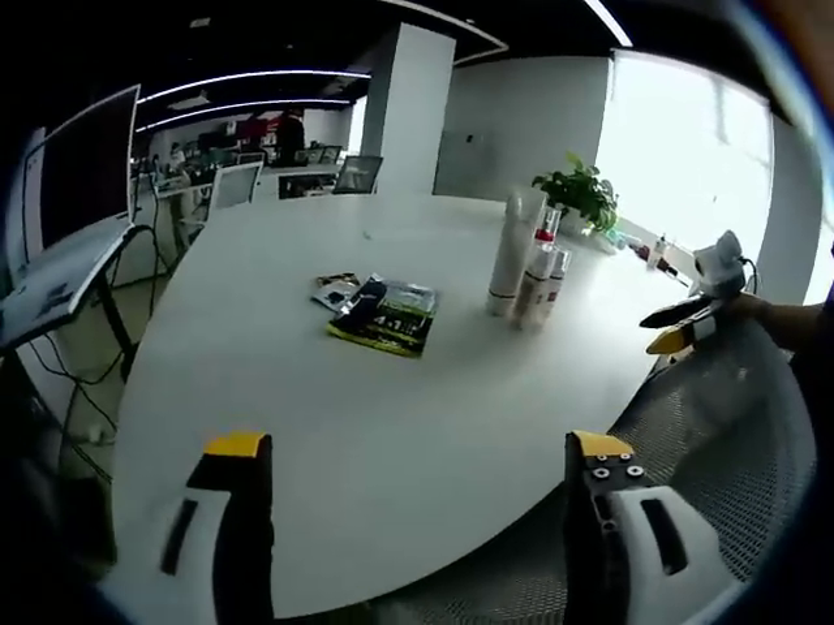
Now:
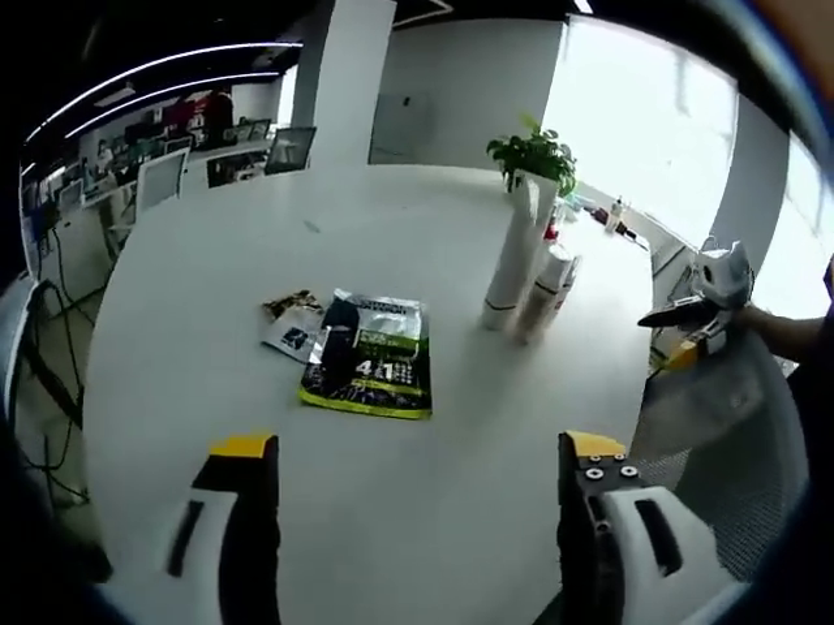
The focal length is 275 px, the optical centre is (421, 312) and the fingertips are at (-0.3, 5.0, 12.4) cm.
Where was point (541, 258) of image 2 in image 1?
[532, 253]
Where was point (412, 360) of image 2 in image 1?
[419, 323]
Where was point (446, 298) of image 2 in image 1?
[461, 291]
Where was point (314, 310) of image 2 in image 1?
[354, 284]
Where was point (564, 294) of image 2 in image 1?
[557, 287]
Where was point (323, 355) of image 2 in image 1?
[352, 309]
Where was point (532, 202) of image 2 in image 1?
[519, 205]
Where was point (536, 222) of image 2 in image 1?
[524, 222]
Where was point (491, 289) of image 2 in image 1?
[493, 279]
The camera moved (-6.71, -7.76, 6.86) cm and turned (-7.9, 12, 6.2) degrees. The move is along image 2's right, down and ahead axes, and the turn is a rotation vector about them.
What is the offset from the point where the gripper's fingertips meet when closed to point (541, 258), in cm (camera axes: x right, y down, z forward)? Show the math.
In image 1: (532, 253)
Lens distortion: small
With the camera's turn undone = (532, 253) rotated by (7.9, -12, -6.2) degrees = (464, 208)
Shift in x = 464 - 541 = -77 px
Pixels from centre = 464 - 421 = 43 px
Depth = (focal length * move right - pixels from centre * move ahead) / shift = (275 * (-6.71) - 43 * 6.86) / (-77) = (-1845.25 - 294.98) / (-77) = -2140.23 / (-77) = 27.8 cm
Right of the camera: about 13.1 cm
Down from the camera: about -5.9 cm
From the fingertips = (right, down, depth) - fingertips = (13.1, -5.9, 27.8) - (-0.3, 5.0, 12.4) = (13.4, -10.9, 15.4) cm
Between the fingers? no
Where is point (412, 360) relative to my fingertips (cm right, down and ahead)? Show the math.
In image 1: (419, 323)
Lens distortion: small
With the camera's turn undone = (419, 323) rotated by (7.9, -12, -6.2) degrees = (360, 288)
Shift in y = 288 - 360 = -72 px
Pixels from centre = 288 - 312 = -24 px
Depth = (focal length * move down - pixels from centre * move ahead) / shift = (275 * (-7.76) - (-24) * 6.86) / (-72) = (-2134 - (-164.64)) / (-72) = -1969.36 / (-72) = 27.4 cm
Right of the camera = (x - centre x) * depth / focal length = (412 - 421) * 27.4 / 275 = -0.9 cm
Down from the camera = (y - centre y) * depth / focal length = (360 - 312) * 27.4 / 275 = 4.8 cm
From the fingertips = (right, down, depth) - fingertips = (-0.9, 4.8, 27.4) - (-0.3, 5.0, 12.4) = (-0.6, -0.2, 15.0) cm
Between the fingers? no
